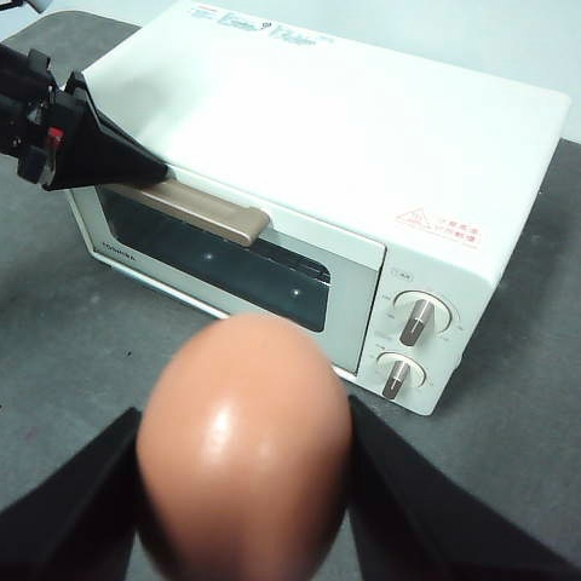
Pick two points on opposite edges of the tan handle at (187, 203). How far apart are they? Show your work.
Physical size ≈ 2.3 cm
Opposite edges: (181, 219), (194, 189)
Size in pixels = √((194 − 181)² + (219 − 189)²) = 33 px
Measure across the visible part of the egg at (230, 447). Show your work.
Physical size ≈ 3.8 cm
Opposite edges: (137, 447), (349, 447)
Size in pixels = 349 − 137 = 212 px
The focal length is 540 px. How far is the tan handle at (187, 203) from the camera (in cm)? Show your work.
Distance from the camera = focal length × physical size ÷ size in pixels = 540 × 2.3 ÷ 33 = 37.6 cm
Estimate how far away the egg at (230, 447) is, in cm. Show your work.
Distance from the camera = focal length × physical size ÷ size in pixels = 540 × 3.8 ÷ 212 = 9.7 cm
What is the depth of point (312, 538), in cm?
9.1
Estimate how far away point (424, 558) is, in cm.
7.3
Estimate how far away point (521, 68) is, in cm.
65.5
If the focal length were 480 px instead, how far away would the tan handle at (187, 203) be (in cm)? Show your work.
Distance from the camera = focal length × physical size ÷ size in pixels = 480 × 2.3 ÷ 33 = 33.5 cm
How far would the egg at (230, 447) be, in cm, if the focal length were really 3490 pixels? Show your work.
Distance from the camera = focal length × physical size ÷ size in pixels = 3490 × 3.8 ÷ 212 = 62.6 cm
